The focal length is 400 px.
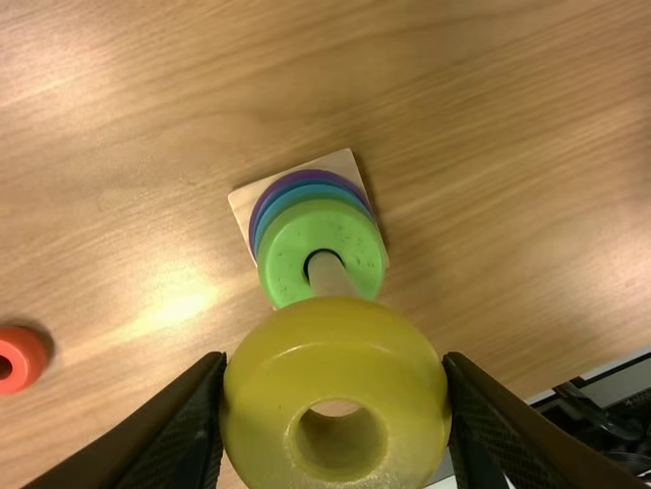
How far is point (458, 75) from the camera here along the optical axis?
0.271m

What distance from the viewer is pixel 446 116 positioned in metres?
0.275

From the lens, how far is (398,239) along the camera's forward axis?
28.7 centimetres

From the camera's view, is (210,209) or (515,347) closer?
(210,209)

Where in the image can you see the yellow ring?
[332,341]

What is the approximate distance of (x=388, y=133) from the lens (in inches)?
10.73

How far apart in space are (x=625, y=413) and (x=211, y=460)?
1.297ft

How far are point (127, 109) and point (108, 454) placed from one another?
245 mm

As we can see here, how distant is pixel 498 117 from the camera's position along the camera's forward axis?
0.280m

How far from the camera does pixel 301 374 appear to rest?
0.076 m

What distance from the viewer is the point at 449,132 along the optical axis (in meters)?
0.277

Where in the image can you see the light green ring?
(295,235)

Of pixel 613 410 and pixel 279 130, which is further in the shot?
pixel 613 410

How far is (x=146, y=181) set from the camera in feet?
0.850

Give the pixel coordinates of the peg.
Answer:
(332, 276)

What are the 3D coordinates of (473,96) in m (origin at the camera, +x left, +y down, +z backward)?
(-0.100, -0.102, -0.275)

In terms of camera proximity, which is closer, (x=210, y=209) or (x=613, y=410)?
(x=210, y=209)

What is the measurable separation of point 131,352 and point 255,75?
0.681 ft

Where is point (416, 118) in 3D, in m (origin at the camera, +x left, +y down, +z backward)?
(-0.060, -0.085, -0.273)

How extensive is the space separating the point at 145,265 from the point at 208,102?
0.116 meters
